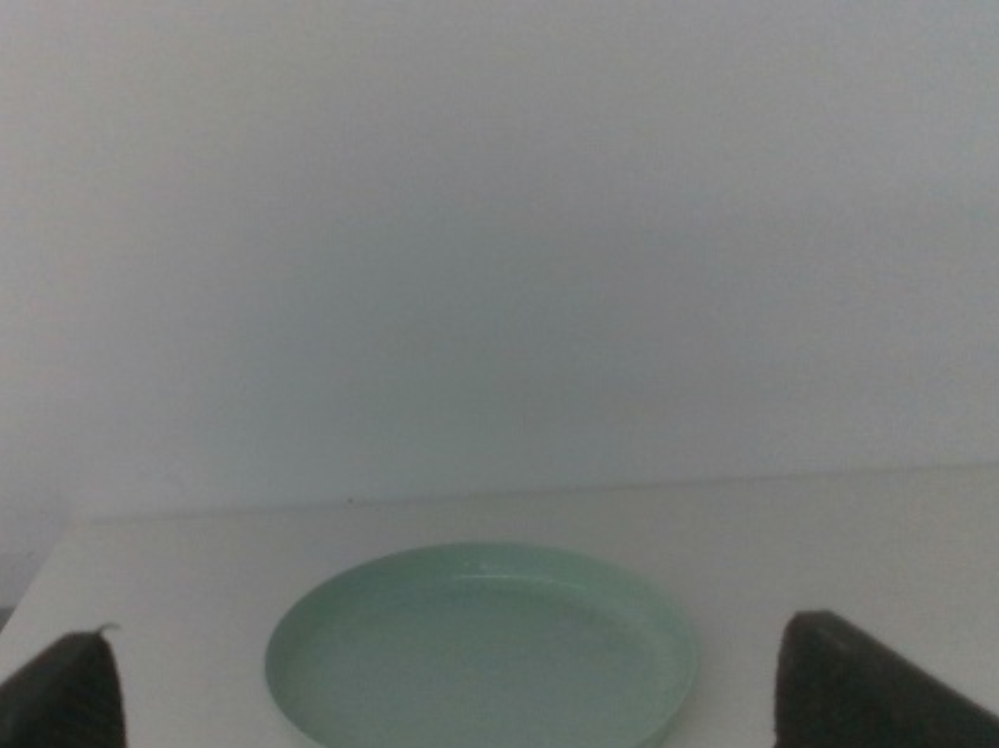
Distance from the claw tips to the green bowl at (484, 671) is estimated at 363 millimeters.
